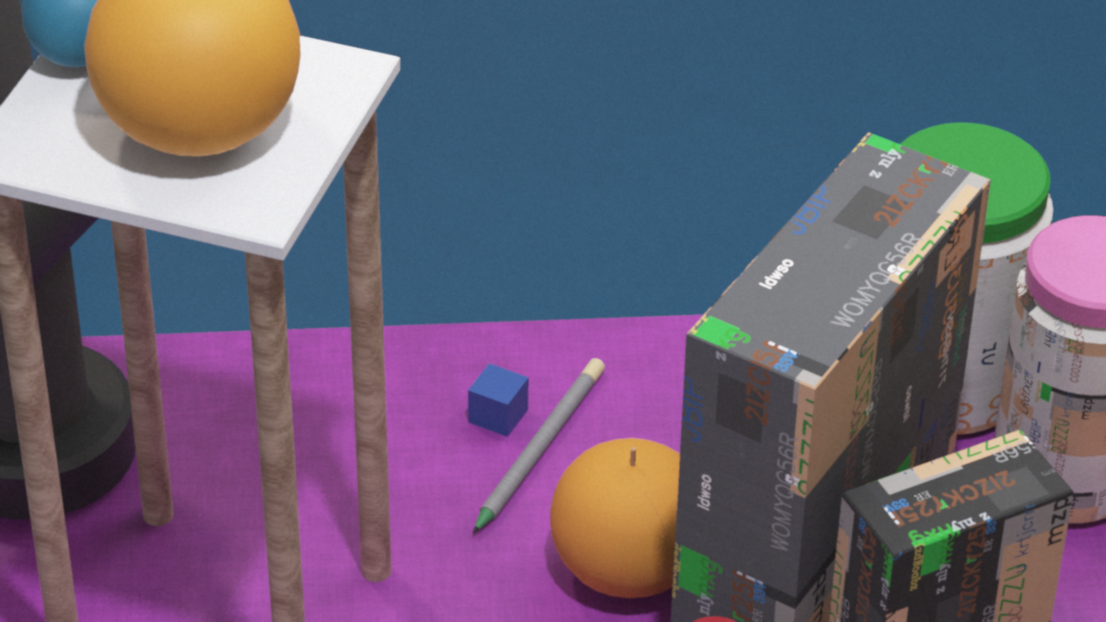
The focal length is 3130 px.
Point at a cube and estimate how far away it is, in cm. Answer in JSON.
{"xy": [498, 399], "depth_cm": 151.5}
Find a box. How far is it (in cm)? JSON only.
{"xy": [823, 380], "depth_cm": 124.3}
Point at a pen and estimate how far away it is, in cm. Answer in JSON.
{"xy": [539, 443], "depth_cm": 151.2}
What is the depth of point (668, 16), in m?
2.87
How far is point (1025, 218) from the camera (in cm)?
144.6
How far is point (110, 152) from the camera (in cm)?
122.0
